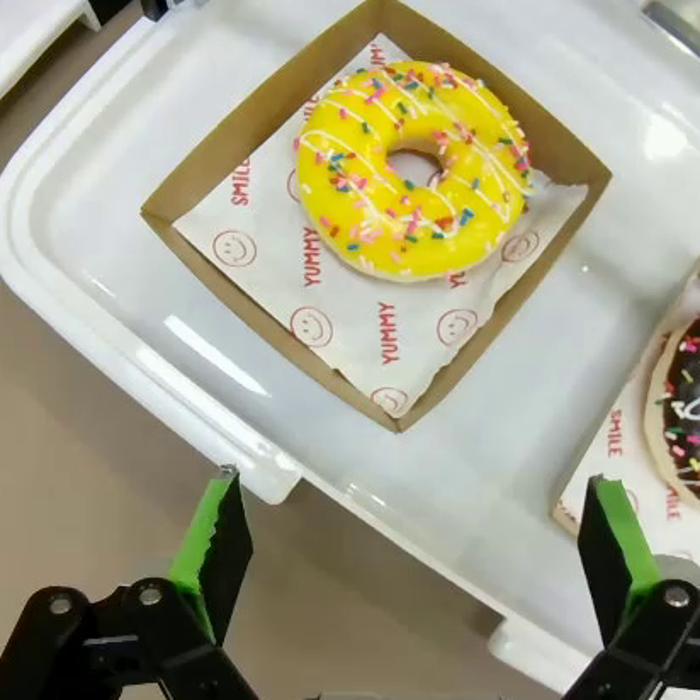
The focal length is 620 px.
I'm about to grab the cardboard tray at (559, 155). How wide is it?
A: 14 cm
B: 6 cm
A
